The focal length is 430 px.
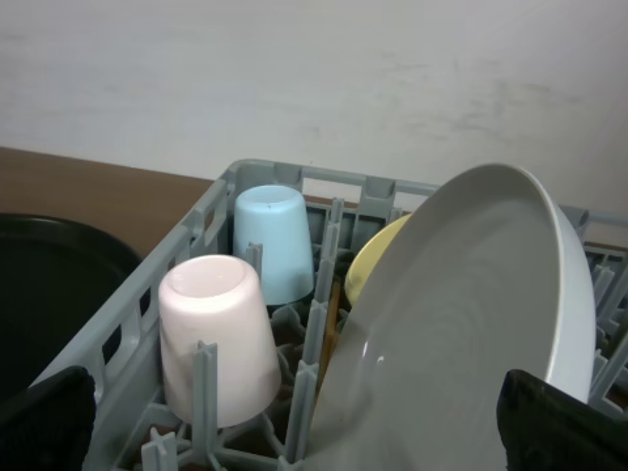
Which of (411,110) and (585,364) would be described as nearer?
(585,364)

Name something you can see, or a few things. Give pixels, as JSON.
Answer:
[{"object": "wooden chopstick", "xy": [331, 329]}]

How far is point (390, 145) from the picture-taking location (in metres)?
0.589

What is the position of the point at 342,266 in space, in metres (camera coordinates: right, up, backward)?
(0.028, -0.031, -0.429)

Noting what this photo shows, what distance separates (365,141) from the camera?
591mm

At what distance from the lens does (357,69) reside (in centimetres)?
55.1

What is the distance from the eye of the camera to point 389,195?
1.455 ft

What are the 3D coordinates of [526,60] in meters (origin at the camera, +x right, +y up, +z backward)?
(0.259, 0.213, -0.525)

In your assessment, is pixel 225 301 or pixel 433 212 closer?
pixel 225 301

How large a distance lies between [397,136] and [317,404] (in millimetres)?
413

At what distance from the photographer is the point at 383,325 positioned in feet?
0.890

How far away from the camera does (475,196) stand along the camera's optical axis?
21.8cm

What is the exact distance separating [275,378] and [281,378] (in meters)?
0.027

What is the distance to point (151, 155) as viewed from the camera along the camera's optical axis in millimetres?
639

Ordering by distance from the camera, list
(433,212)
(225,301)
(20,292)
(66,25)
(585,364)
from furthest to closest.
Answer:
(66,25) > (20,292) > (433,212) > (225,301) > (585,364)

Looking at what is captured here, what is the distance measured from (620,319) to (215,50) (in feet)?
1.834

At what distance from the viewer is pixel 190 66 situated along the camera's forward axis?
57.4cm

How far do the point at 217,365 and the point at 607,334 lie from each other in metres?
0.380
